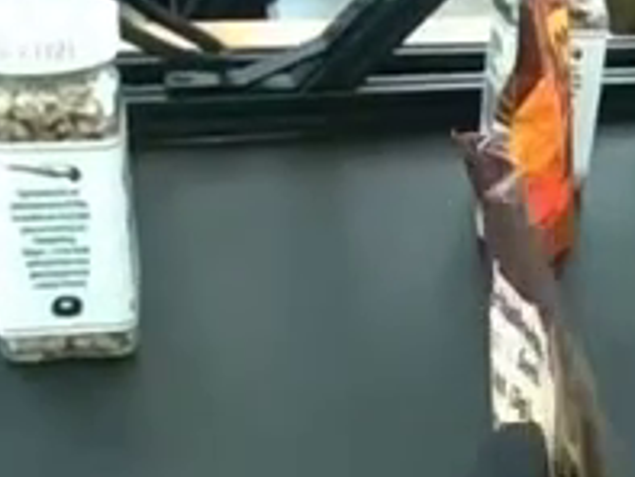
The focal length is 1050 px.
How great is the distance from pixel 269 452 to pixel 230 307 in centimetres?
8.0

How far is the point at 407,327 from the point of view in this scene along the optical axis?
1.193ft

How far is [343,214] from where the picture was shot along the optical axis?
1.441ft

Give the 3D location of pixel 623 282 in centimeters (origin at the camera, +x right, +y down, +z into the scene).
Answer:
(11.8, 1.7, 39.2)

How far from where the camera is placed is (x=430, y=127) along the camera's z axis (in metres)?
0.519

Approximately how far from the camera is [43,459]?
0.303 m

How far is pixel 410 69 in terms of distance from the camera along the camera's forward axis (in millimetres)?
537

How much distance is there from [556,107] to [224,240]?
0.456ft

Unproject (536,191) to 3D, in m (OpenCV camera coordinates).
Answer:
(0.081, -0.017, 0.378)

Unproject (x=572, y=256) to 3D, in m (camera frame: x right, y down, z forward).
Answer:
(0.102, 0.007, 0.410)

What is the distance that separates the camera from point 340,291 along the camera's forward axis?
386mm

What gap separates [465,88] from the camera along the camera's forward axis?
0.518 meters

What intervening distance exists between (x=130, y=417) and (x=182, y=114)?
0.209 meters

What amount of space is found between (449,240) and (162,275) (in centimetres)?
11.3

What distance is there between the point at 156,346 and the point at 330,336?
57 mm

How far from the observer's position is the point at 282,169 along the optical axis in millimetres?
478

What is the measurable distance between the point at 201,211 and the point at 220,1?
442mm

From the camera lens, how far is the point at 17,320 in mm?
328
